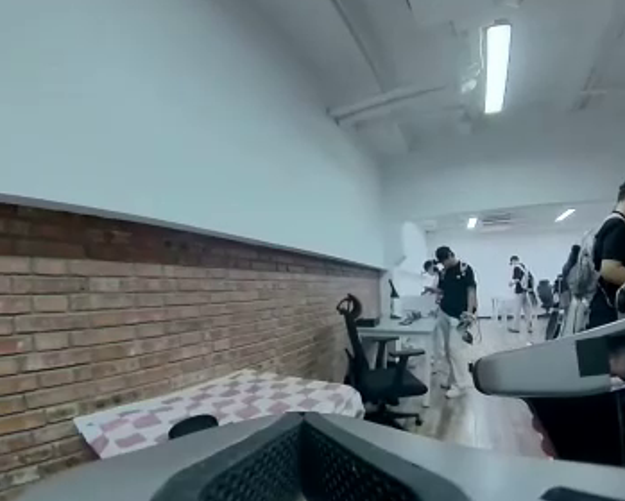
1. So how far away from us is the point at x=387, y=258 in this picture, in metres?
~3.627 metres
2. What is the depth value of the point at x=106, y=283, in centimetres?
~78.6 centimetres
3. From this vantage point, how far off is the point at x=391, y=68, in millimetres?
~2454 millimetres
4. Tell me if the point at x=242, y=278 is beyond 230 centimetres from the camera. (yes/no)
no
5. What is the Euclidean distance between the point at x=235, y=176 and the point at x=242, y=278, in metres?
~0.527 metres
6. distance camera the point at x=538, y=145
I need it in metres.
~2.866 metres
